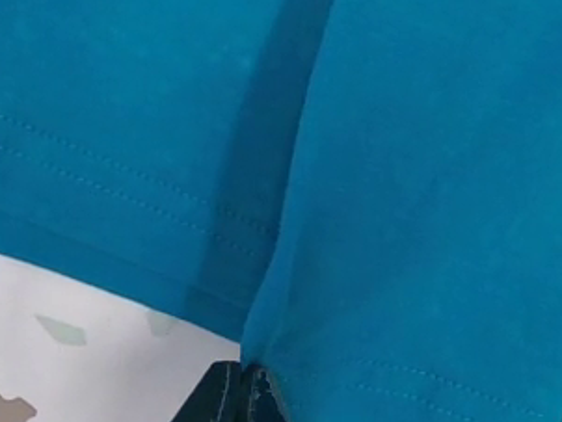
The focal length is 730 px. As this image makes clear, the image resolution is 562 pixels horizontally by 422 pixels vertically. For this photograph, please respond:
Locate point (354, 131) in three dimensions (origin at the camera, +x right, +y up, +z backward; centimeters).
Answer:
(1.7, 1.8, -16.6)

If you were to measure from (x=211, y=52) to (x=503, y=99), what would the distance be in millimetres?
66

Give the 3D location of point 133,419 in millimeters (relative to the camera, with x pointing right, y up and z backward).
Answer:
(-39, -55, -186)

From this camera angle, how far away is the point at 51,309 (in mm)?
178

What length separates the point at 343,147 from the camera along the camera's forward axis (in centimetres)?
16.7

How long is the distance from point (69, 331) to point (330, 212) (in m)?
0.07

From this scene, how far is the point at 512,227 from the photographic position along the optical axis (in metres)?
0.17

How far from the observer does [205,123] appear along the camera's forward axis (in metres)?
0.17

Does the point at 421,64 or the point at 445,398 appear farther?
the point at 445,398

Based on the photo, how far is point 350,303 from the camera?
0.18 meters

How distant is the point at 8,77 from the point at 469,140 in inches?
4.12

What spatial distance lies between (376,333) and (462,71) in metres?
0.07

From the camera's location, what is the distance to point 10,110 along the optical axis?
16.5cm

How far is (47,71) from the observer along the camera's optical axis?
6.42 inches

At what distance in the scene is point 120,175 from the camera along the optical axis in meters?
0.17

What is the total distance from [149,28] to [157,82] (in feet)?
0.04

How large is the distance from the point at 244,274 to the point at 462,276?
53 millimetres

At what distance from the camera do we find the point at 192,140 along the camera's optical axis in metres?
0.17

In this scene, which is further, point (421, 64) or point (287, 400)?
point (287, 400)

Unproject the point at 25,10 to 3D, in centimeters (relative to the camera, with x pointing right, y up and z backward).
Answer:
(-5.5, 4.3, -16.0)
